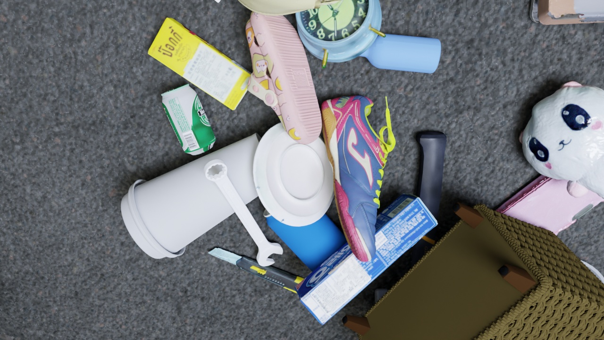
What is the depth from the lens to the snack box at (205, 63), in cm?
63.9
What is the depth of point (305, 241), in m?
0.654
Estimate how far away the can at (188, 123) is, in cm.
65.4
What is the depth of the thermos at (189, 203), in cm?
66.0
